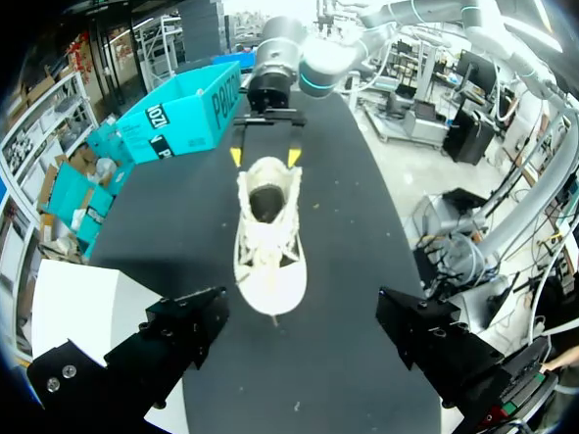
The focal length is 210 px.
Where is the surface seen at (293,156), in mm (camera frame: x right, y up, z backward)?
(6, 107, -356)

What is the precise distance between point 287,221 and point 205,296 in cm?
17.5

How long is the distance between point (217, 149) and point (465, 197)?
3.851 ft

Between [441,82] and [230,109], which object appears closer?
[230,109]

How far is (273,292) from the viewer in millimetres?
249

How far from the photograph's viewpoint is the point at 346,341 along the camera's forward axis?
23.4 centimetres

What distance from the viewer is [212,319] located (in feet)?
0.272

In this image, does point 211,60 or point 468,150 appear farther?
point 468,150

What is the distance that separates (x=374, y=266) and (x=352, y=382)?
180mm

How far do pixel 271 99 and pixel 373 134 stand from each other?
1873 millimetres

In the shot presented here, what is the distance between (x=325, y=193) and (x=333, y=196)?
0.016m

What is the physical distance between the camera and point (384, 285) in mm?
279

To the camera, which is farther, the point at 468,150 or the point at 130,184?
the point at 468,150

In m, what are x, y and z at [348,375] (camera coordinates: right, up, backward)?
(0.073, -0.208, -0.204)

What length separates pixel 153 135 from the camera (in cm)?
41.7

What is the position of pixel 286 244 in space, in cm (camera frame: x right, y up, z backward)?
(-0.4, -3.4, -25.8)

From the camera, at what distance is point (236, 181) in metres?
0.408

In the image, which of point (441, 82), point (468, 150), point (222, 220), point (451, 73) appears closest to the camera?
point (222, 220)

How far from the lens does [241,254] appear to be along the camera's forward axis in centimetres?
25.8

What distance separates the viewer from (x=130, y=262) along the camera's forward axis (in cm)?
29.8

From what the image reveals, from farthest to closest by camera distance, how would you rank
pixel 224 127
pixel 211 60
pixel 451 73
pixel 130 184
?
pixel 451 73, pixel 211 60, pixel 224 127, pixel 130 184

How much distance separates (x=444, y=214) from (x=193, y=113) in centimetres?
116.4

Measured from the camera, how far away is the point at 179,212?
0.364 metres
